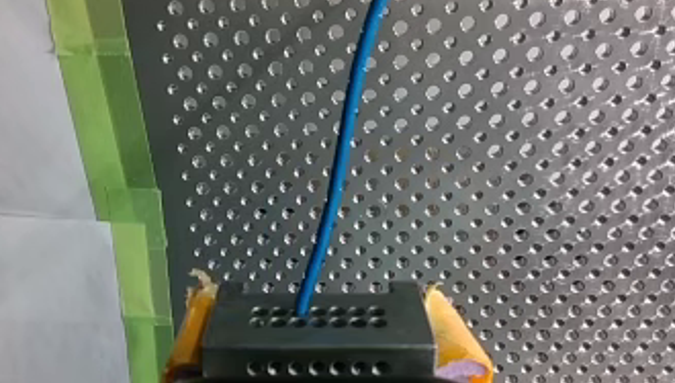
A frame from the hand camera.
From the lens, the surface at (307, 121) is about 41.2 cm away.
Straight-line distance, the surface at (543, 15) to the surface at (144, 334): 36.6 cm.
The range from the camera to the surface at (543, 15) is 38.1 cm.
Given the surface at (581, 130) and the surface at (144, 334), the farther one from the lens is the surface at (144, 334).
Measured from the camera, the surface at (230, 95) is 40.9 cm away.
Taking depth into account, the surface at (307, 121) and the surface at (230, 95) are 5.4 cm apart.
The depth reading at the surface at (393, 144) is 41.3 cm.
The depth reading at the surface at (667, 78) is 38.9 cm.
